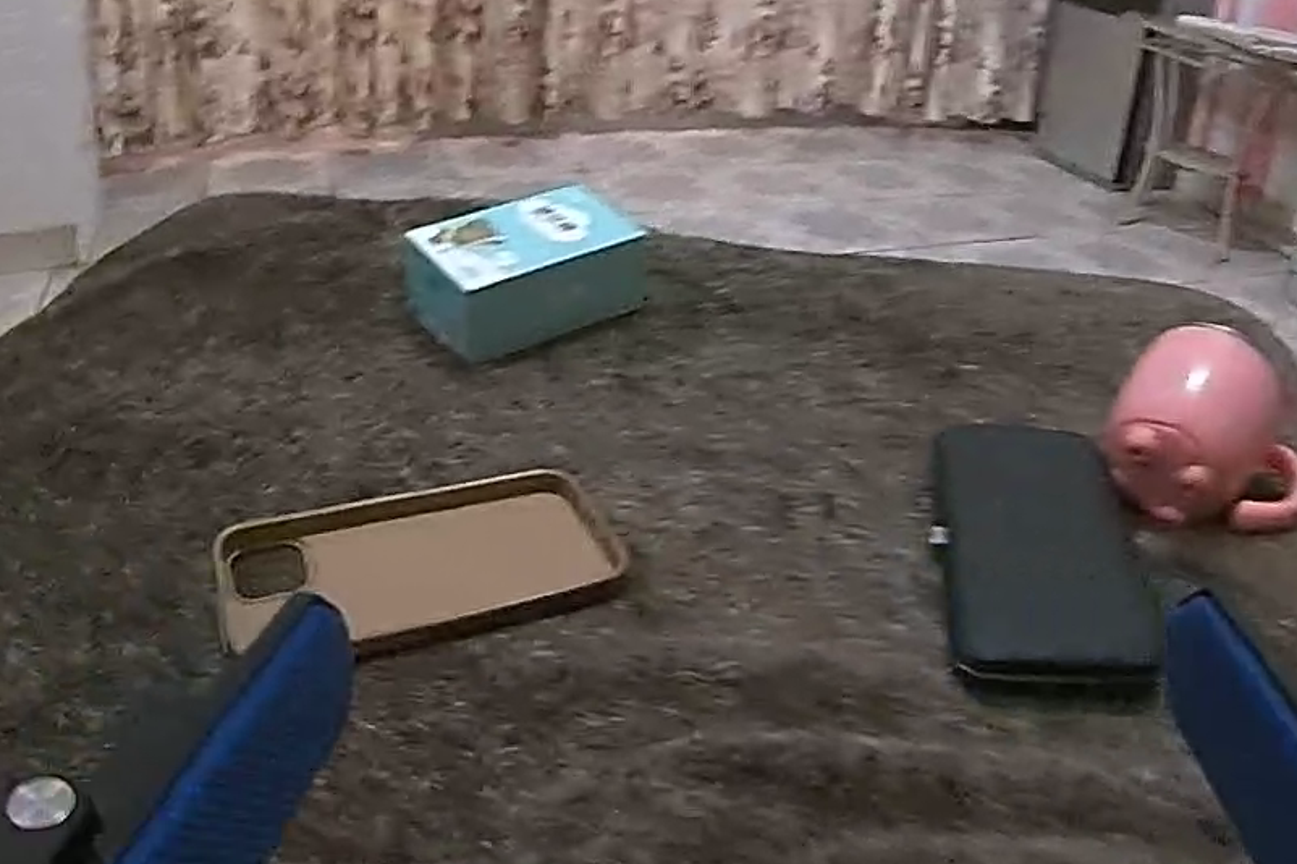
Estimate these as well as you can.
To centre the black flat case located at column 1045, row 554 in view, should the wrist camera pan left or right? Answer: right
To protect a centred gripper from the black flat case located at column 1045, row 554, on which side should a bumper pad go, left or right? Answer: right
